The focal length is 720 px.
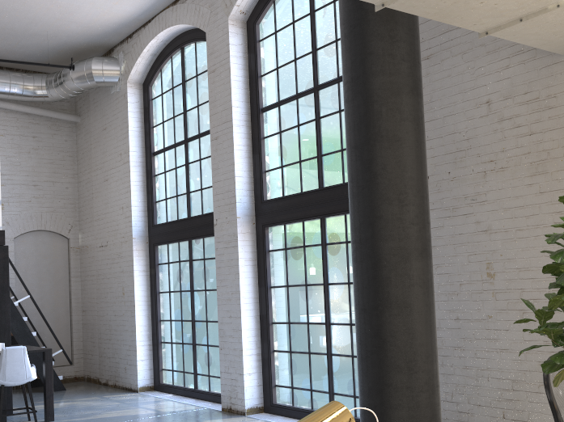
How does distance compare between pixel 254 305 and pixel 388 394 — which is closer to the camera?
pixel 388 394

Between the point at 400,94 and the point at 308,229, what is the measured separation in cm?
351

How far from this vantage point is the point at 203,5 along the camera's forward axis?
9.30 m

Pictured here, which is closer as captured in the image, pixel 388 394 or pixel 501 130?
pixel 388 394

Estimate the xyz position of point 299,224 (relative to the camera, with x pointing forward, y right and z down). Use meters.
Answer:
(8.04, 0.20, 0.15)

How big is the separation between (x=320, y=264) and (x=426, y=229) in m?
3.24

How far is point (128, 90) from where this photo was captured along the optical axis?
1124 cm

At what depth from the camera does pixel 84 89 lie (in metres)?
11.7

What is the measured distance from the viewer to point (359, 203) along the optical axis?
458 cm

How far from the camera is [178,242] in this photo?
1036 centimetres

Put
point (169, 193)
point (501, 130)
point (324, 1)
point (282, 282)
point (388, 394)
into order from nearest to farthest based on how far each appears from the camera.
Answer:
point (388, 394) → point (501, 130) → point (324, 1) → point (282, 282) → point (169, 193)

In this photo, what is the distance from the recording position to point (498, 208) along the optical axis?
5.42 meters

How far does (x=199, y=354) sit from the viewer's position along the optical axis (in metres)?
9.89

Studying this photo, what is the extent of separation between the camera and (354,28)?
4.68 metres

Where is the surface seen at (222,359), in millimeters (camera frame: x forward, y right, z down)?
(8752, -733, 1820)

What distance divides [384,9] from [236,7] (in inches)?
174

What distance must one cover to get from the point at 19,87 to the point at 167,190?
3.30m

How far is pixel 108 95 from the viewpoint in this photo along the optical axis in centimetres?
1187

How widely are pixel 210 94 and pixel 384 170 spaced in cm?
499

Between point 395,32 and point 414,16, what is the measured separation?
226 millimetres

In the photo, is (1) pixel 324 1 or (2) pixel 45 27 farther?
(2) pixel 45 27

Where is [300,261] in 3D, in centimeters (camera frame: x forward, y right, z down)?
(802, 21, 57)

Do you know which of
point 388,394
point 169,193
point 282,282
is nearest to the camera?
point 388,394
